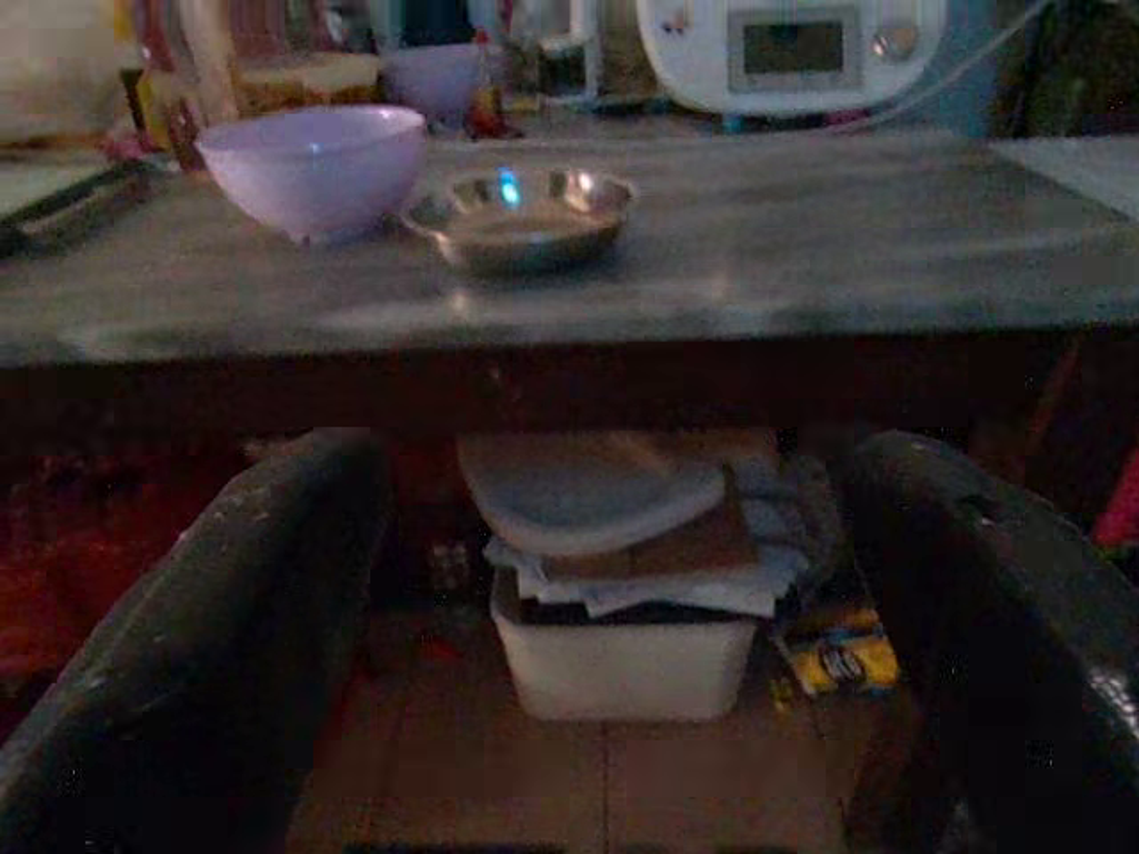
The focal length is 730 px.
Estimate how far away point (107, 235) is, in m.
0.494
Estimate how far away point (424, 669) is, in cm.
97.8
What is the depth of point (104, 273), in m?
0.437
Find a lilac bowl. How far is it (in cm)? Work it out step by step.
Pixel: (317, 173)
Opposite edges: (212, 175), (417, 175)
Span in pixels = 417 - 212 = 205 px
Actual span ≈ 11.9 cm
Depth = focal length × actual span / span in pixels = 730 × 11.9 / 205 = 42.4 cm
